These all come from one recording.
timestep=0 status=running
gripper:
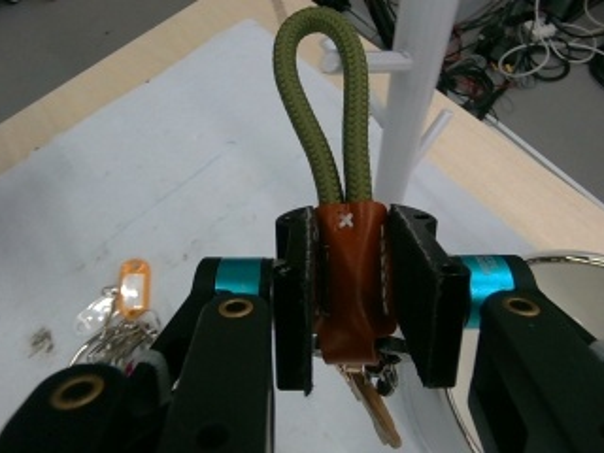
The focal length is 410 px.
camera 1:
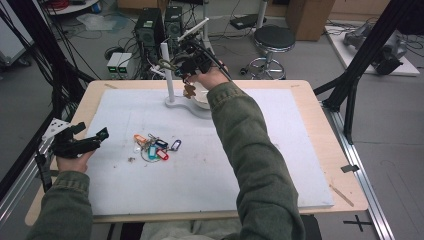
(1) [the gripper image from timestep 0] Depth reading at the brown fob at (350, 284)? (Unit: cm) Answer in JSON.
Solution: {"value_cm": 10}
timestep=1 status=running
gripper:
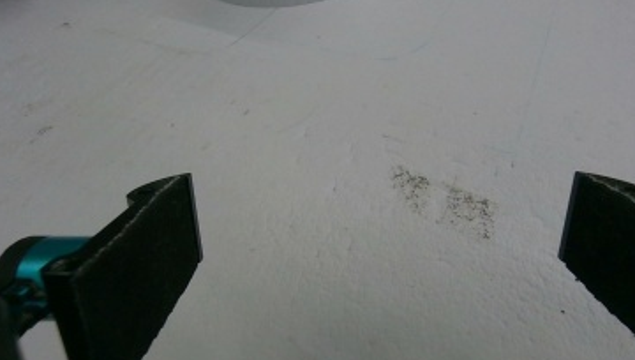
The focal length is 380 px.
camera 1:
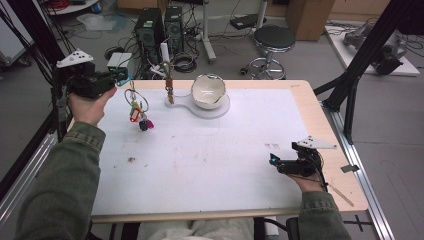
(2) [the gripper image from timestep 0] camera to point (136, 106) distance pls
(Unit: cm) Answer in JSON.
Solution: {"value_cm": 42}
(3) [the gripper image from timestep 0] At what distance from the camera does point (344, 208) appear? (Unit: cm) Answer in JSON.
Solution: {"value_cm": 11}
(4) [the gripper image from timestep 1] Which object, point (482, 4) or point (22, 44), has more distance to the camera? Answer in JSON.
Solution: {"value": "point (22, 44)"}
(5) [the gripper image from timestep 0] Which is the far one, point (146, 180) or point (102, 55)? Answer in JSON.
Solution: {"value": "point (102, 55)"}
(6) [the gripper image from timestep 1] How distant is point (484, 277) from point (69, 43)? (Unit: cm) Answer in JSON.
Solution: {"value_cm": 34}
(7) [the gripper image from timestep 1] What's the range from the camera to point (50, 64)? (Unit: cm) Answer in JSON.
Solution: {"value_cm": 29}
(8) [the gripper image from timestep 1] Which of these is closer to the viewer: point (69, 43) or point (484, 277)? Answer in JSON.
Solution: {"value": "point (484, 277)"}
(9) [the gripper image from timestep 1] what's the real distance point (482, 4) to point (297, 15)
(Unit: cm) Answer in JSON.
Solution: {"value_cm": 14}
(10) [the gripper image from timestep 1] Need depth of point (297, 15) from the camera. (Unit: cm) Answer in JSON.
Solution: {"value_cm": 30}
